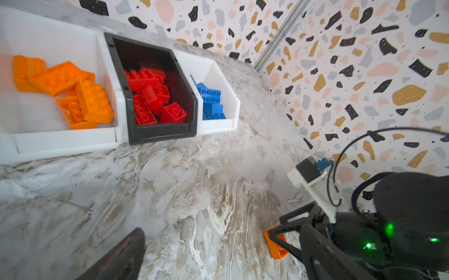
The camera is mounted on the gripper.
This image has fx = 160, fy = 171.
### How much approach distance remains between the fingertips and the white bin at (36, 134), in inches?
Approximately 4.1 in

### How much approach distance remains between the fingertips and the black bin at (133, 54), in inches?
Approximately 11.3 in

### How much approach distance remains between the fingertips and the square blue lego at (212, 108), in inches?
Approximately 11.3 in

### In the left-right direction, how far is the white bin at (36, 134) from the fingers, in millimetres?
206 mm left

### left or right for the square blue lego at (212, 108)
Left

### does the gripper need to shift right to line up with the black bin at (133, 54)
No

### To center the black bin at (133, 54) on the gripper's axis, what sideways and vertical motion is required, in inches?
6.5 in left, 4.0 in up

